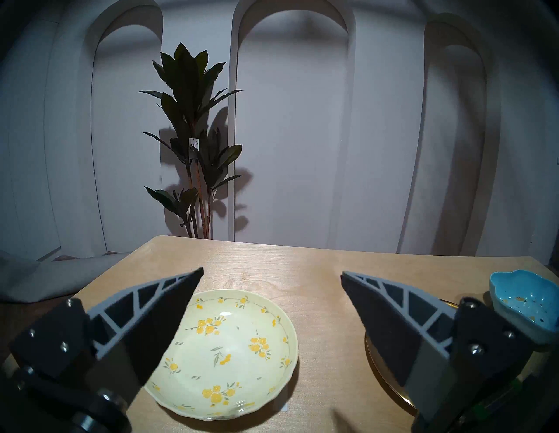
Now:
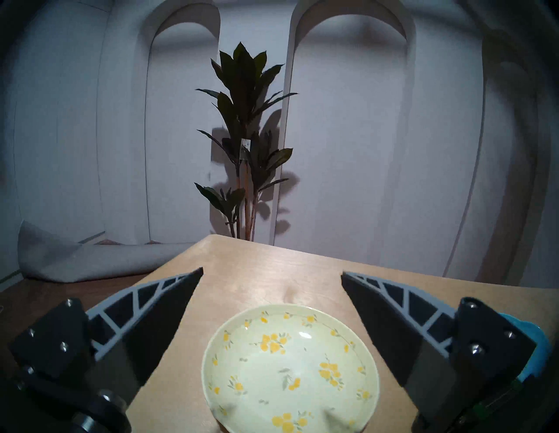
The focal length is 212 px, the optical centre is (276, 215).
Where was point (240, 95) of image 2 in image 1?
[186, 95]
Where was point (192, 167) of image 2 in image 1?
[142, 171]
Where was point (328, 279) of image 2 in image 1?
[271, 265]
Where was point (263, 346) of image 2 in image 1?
[199, 330]
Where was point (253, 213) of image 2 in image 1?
[209, 212]
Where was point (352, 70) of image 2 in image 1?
[295, 65]
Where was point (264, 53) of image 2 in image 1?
[205, 52]
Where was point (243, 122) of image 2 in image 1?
[190, 121]
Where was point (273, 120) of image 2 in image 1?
[220, 118]
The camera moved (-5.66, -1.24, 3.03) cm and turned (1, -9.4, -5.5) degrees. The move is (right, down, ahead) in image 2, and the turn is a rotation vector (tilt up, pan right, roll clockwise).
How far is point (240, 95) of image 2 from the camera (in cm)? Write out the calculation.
In image 1: (186, 95)
Lens distortion: too large to triangulate
Estimated depth ≈ 108.5 cm
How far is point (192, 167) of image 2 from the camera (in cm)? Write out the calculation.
In image 1: (142, 171)
Lens distortion: too large to triangulate
Estimated depth ≈ 178.4 cm
